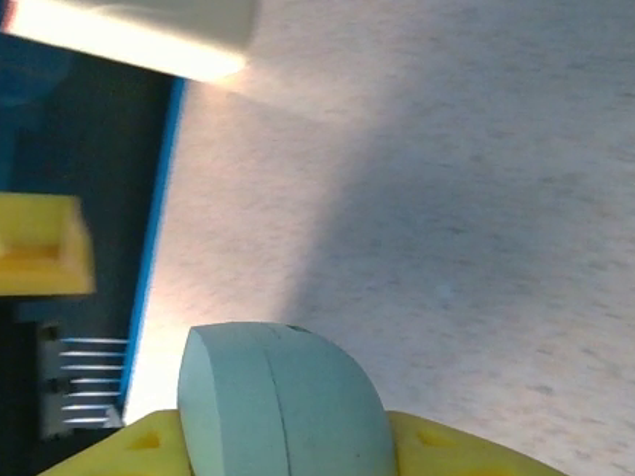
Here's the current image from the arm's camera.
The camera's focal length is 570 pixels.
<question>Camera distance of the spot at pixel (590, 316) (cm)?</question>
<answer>about 24.0 centimeters</answer>
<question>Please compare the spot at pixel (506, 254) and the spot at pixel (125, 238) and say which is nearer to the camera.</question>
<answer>the spot at pixel (506, 254)</answer>
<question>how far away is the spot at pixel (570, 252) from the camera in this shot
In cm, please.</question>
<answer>about 25.0 centimeters</answer>
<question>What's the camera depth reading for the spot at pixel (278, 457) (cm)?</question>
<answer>about 6.6 centimeters</answer>
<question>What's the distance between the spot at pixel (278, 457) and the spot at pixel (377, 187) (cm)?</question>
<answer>about 30.2 centimeters</answer>
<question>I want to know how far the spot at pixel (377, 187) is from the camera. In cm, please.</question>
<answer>about 36.0 centimeters</answer>
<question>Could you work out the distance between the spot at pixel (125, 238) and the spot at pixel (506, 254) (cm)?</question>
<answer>about 57.0 centimeters</answer>
